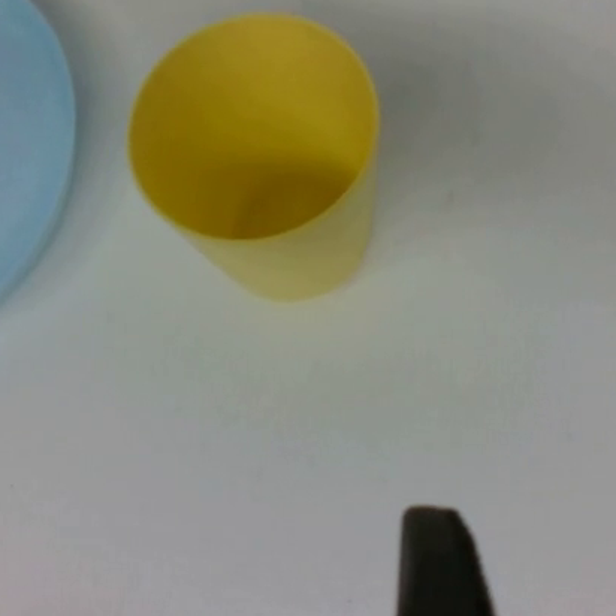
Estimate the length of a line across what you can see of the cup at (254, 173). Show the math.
Real size: about 9.5 cm
Endpoints: (254, 15), (254, 292)
Size in the image = 292 - 15 = 277 px
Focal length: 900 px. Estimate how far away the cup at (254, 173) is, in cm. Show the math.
Distance from the camera = focal length * real size / size in the image = 900 * 9.5 / 277 = 30.9 cm
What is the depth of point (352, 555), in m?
0.316
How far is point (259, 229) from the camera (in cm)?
35.2
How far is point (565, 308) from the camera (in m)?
0.326
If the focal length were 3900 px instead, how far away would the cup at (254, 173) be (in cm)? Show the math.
Distance from the camera = focal length * real size / size in the image = 3900 * 9.5 / 277 = 133.8 cm
